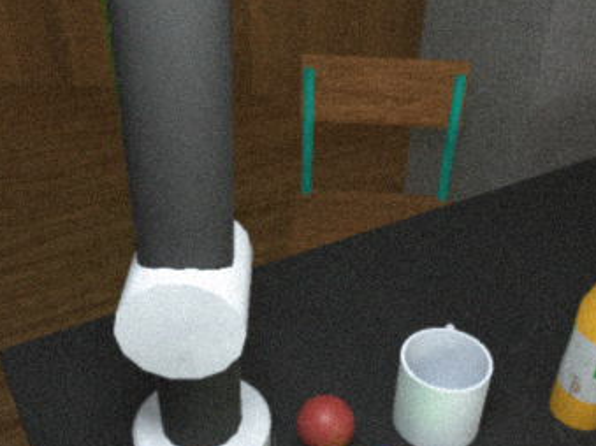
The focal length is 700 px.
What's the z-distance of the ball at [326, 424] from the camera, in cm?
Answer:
64.8 centimetres
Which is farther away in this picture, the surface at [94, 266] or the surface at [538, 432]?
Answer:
the surface at [94, 266]
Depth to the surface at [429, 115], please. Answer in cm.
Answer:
182.6 centimetres
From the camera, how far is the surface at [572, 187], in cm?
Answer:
113.0 centimetres
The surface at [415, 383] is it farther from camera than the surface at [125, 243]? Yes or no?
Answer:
no
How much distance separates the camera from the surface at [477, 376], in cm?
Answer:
70.4 centimetres
